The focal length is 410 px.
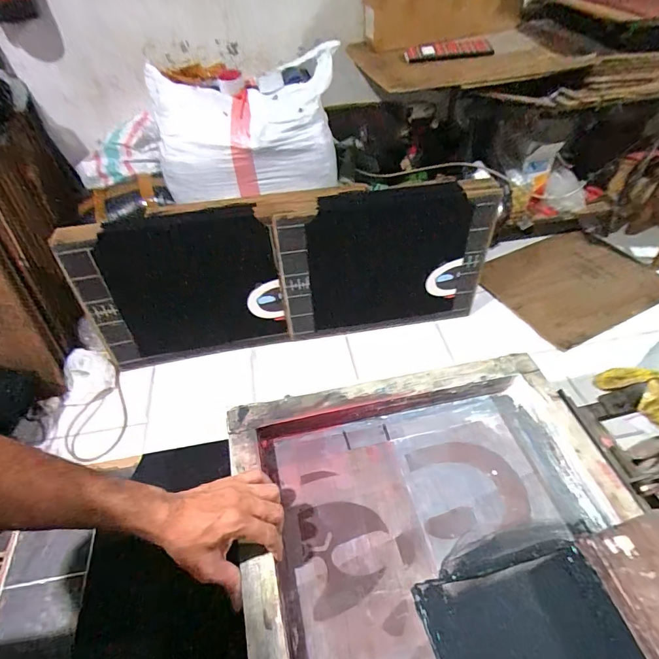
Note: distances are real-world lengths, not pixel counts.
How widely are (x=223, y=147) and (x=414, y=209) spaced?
667 millimetres

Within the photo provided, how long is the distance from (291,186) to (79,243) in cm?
73.8

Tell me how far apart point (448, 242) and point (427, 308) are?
32.4cm

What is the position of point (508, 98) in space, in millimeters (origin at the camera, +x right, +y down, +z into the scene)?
(688, -886, 1571)

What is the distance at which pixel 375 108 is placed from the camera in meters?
1.964

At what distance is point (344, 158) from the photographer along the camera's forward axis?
204.5 centimetres

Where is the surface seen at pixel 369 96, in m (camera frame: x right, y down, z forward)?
(0.185, -1.089, 1.916)

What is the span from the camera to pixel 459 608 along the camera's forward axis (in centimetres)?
46.0

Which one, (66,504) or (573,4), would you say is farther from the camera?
(573,4)

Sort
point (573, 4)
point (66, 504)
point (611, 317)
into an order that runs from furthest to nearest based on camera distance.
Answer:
1. point (611, 317)
2. point (573, 4)
3. point (66, 504)

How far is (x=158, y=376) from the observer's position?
1.738 meters

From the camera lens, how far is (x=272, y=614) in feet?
1.376

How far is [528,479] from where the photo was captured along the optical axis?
564 mm

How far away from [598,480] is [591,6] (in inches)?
70.89

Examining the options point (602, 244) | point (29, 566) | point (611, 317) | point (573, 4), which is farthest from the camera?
point (602, 244)

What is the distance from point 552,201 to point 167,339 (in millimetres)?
1939

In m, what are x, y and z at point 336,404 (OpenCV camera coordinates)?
(0.010, 0.107, 0.585)

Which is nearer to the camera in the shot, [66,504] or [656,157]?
[66,504]

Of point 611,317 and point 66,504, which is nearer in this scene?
point 66,504

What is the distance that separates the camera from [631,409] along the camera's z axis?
0.653 meters

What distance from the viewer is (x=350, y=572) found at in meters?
0.480

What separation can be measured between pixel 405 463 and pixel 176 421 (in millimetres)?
1439

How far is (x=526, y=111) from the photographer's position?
64.43 inches
